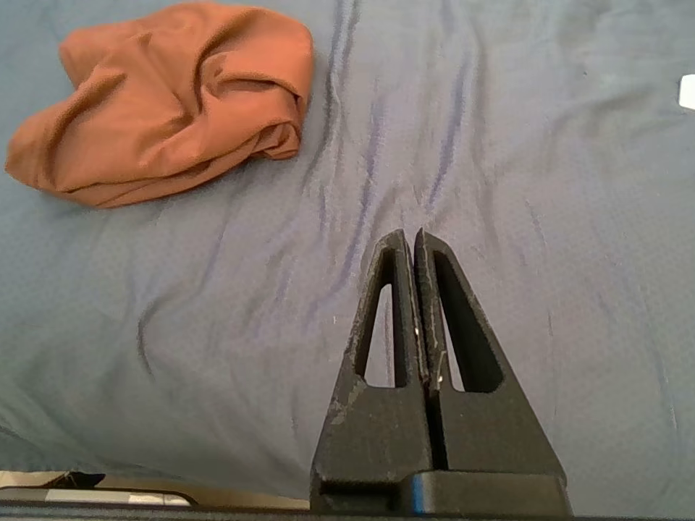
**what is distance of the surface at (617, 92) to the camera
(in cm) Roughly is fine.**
~47 centimeters.

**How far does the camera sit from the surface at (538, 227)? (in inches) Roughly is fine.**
~15 inches.

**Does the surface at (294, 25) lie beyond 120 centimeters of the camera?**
No.

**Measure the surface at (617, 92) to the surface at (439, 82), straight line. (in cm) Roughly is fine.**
~19 centimeters.

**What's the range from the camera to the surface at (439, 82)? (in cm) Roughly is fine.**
~50 centimeters.

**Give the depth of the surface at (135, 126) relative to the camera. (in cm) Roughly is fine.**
~41 centimeters.

